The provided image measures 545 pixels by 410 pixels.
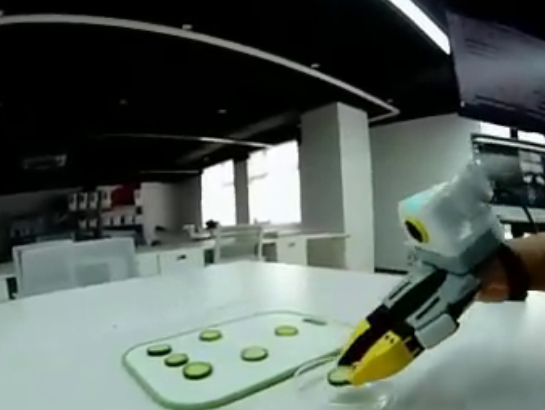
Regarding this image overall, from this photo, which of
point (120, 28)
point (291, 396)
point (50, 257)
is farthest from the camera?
point (120, 28)

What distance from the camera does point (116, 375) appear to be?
32.7cm

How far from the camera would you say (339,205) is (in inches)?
178.52

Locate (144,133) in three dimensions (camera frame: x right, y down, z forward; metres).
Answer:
(-2.002, -1.206, 5.077)

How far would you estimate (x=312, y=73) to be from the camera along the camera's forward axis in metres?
3.721

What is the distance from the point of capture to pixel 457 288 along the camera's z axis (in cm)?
23.9

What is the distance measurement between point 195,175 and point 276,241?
11.883ft

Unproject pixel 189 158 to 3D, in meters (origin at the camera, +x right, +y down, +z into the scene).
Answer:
(-1.551, -0.905, 6.297)

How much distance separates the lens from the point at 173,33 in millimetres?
2682

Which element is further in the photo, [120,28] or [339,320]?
[120,28]

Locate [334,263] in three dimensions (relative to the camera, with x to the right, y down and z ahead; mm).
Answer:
(797, 746, 4288)

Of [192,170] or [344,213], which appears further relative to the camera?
[192,170]

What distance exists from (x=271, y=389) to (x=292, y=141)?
5.896 m

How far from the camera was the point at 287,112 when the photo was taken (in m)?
5.166

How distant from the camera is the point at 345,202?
14.818ft

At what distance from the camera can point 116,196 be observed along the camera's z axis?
567.6cm

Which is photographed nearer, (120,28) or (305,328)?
(305,328)

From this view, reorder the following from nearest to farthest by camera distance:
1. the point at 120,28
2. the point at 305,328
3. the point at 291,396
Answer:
the point at 291,396 → the point at 305,328 → the point at 120,28

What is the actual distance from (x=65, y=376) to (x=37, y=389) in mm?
44

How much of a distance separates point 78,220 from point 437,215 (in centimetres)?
608.9

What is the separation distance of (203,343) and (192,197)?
19.949 feet

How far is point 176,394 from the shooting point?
275 millimetres

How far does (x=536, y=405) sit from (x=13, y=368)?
1.984 ft
